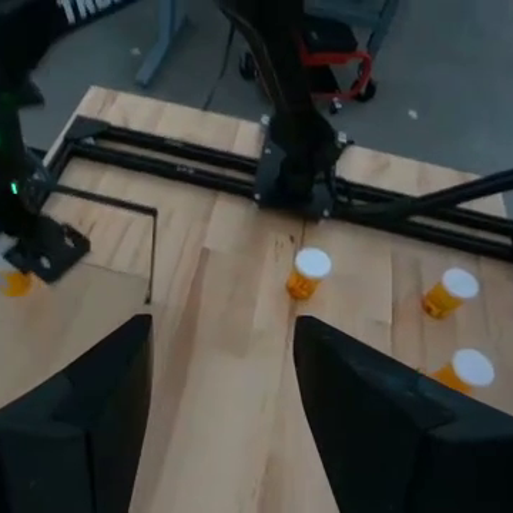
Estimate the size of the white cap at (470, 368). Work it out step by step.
Real size ≈ 4.4 cm
Edge pixels: (453, 368), (492, 368)
Size in pixels = 492 - 453 = 39 px
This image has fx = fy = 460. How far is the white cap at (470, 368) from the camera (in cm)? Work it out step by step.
Distance from the camera = focal length × real size / size in pixels = 460 × 4.4 / 39 = 51.9 cm
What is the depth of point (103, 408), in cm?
6.4
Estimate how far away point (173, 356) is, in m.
0.57
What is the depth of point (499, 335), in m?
0.63
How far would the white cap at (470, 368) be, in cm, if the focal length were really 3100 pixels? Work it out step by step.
Distance from the camera = focal length × real size / size in pixels = 3100 × 4.4 / 39 = 349.7 cm
